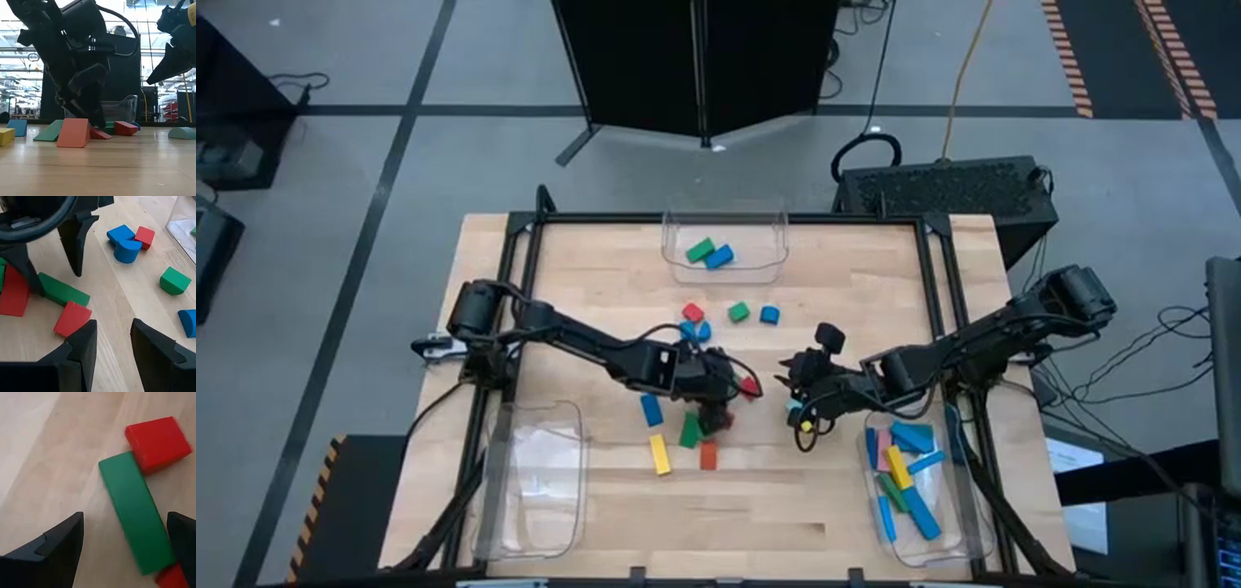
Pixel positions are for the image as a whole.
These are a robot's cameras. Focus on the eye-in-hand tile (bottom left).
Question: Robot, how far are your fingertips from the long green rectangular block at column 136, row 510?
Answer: Roughly 1.1 centimeters

